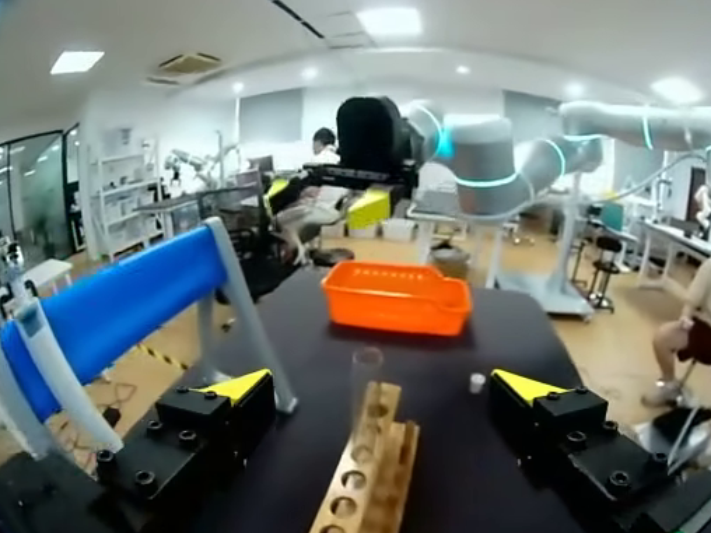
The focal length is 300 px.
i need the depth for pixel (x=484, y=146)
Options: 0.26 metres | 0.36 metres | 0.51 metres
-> 0.36 metres
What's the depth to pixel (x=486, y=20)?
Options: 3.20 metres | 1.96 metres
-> 1.96 metres
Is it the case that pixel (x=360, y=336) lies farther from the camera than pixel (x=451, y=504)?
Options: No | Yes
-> Yes
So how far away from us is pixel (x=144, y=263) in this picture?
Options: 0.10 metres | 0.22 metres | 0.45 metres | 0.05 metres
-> 0.22 metres
